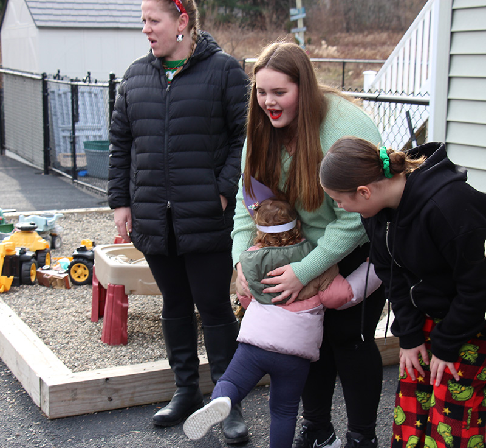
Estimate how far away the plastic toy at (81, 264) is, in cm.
471.5
